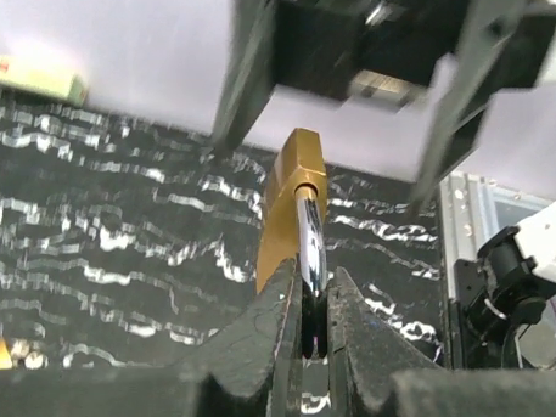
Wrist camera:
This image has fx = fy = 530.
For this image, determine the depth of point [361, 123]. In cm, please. 79.7 cm
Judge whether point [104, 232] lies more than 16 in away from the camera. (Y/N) Y
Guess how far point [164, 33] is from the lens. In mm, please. 751 mm
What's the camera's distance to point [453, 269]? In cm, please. 70.1 cm
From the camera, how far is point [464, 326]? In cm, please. 62.4 cm
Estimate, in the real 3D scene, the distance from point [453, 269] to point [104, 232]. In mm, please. 455 mm
